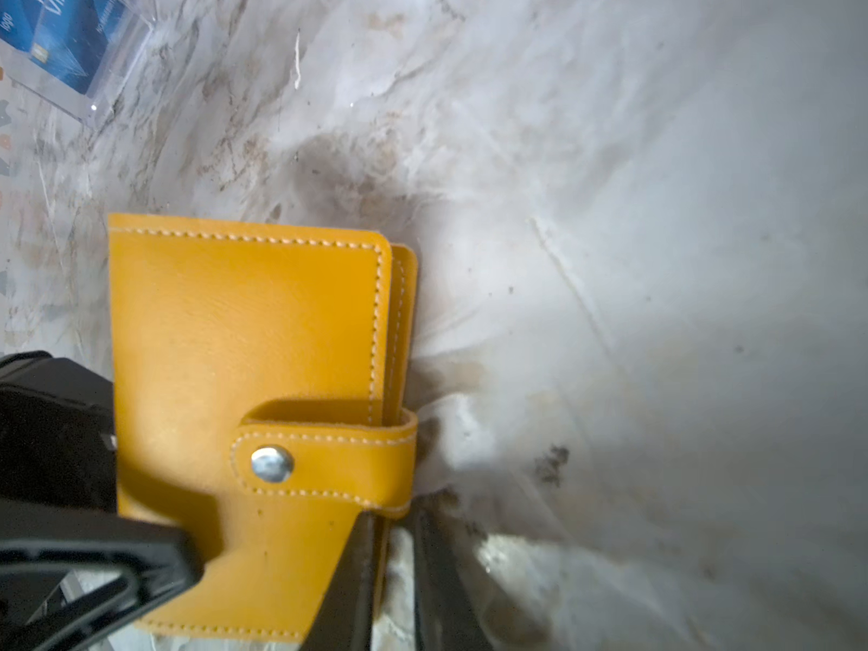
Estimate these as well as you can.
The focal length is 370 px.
lateral gap from the jaws to the round metal stud:
1.1 inches left
measured depth of the round metal stud:
3.4 inches
Image up/down needed from the gripper axis for the round metal stud:
Up
